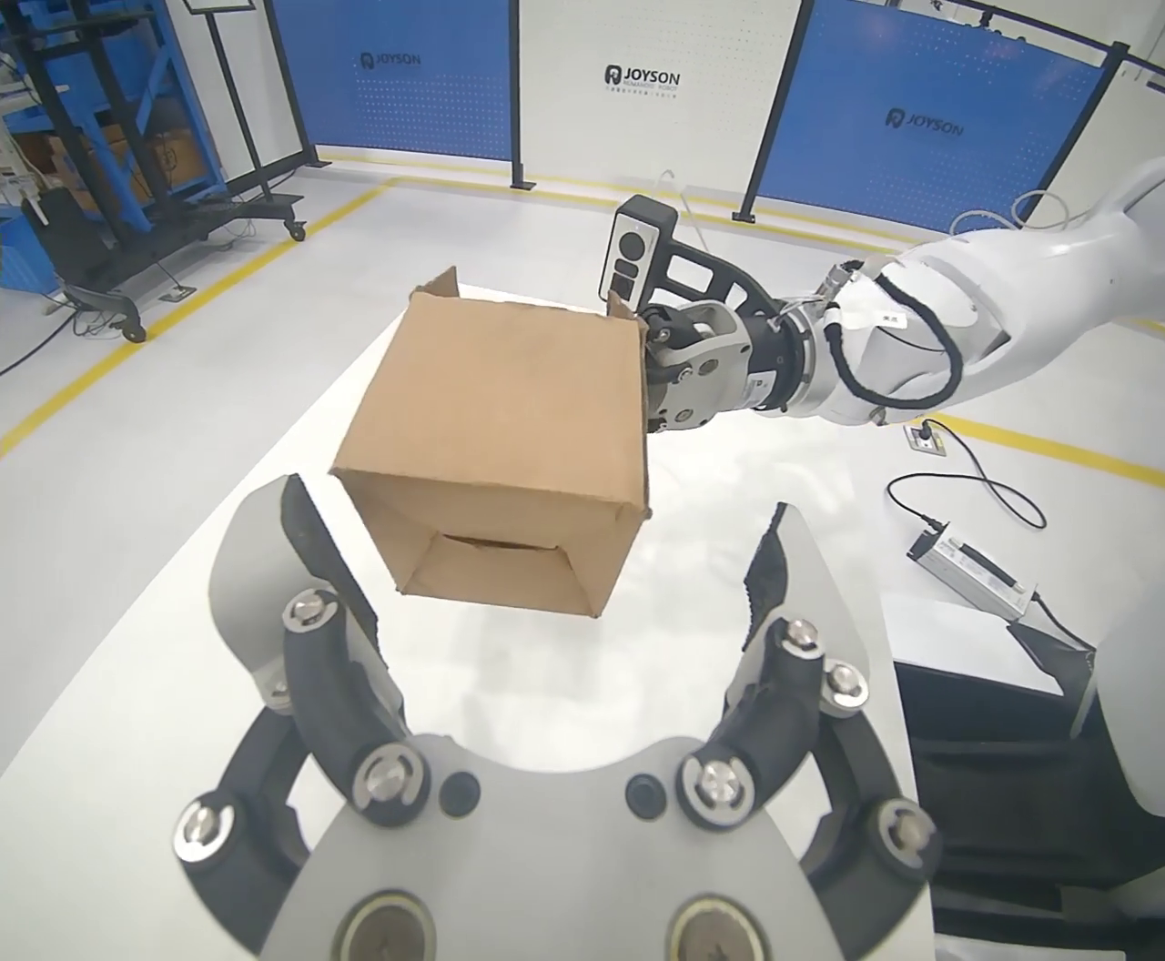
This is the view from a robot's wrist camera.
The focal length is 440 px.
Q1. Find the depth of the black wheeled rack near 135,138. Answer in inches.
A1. 66.1 inches

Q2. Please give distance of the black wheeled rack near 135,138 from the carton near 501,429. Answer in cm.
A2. 284.0 centimeters

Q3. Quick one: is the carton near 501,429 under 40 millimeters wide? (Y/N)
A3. N

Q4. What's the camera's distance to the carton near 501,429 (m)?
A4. 0.116 meters

